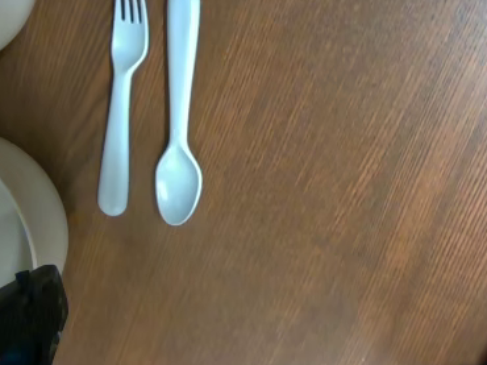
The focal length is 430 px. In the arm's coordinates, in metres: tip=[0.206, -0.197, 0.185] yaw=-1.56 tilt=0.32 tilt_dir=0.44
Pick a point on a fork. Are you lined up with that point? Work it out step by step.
Fork: at (129, 48)
Where the gripper would land: (311, 144)
Offset right in the picture: about -0.124 m
Offset up in the picture: about 0.063 m
Picture right, in the arm's axes = (cos(yaw), sin(yaw)) = (cos(-1.56), sin(-1.56)) = (0.011, -1.000)
Picture up, in the arm's axes = (-sin(yaw), cos(yaw)) = (1.000, 0.011)
Move = offset right * picture right + offset up * picture up = -0.124 * (0.011, -1.000) + 0.063 * (1.000, 0.011) = (0.062, 0.125) m
Target = tip + move = (0.206, -0.197) + (0.062, 0.125) = (0.268, -0.072) m
Distance to move = sqrt(0.062^2 + 0.125^2) = 0.140 m
Lined up (within 0.02 m)? 0.140 >= 0.02, so no
